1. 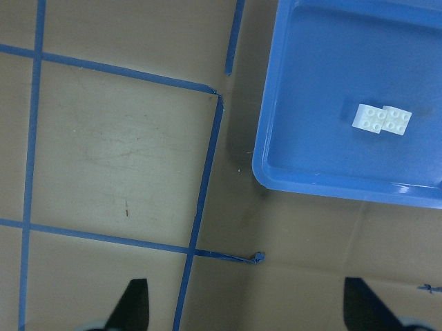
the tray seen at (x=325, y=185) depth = 17 in
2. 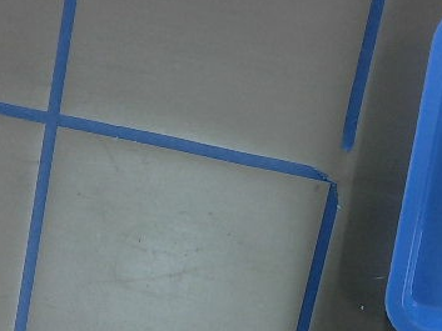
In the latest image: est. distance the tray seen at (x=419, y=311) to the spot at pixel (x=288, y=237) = 5 in
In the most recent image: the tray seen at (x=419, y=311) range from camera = 18 in
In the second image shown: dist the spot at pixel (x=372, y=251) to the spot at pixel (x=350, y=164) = 3 in
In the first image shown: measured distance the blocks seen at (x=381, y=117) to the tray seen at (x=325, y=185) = 5 in
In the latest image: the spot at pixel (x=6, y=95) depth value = 20 in
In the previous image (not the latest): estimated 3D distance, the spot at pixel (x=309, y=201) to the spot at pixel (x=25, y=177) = 16 in
